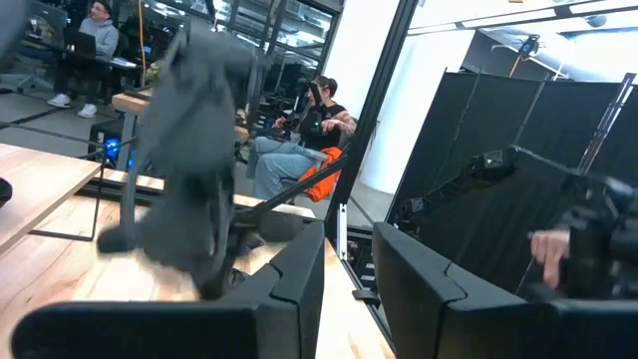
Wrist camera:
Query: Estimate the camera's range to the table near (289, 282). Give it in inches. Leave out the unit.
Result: 2.6
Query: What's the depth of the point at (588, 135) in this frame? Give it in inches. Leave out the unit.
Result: 67.7
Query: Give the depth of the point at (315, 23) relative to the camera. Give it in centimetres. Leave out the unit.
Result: 412.1
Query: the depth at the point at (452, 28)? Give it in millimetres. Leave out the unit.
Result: 3371
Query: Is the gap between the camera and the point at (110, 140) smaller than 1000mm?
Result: Nope.
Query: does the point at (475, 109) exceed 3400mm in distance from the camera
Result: Nope.
